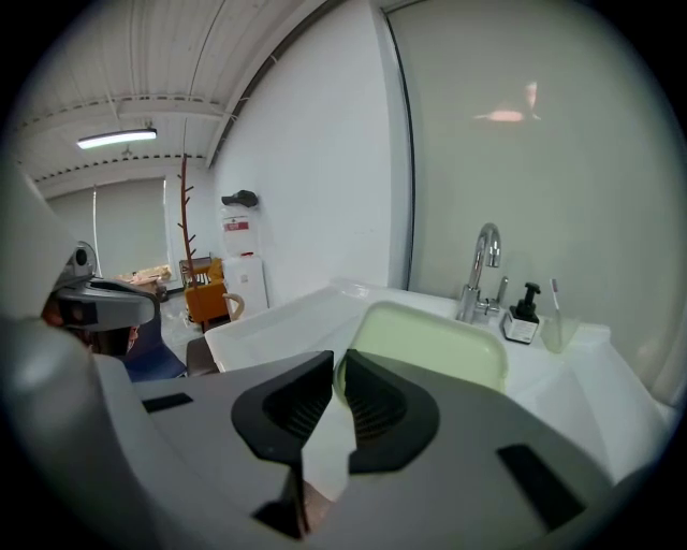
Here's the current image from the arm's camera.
(1) What's the distance from my viewpoint to point (204, 187), in cm? Leave out the unit.
Solution: 243.4
(2) how far away is point (394, 220) from the camera in this shot
(in cm) Leave out the unit.
Solution: 51.4
(3) whats closer to the camera point (453, 245) or point (325, 144)
Solution: point (453, 245)
(4) i need the depth for point (348, 218)
(in cm) Leave out the unit.
Solution: 60.9
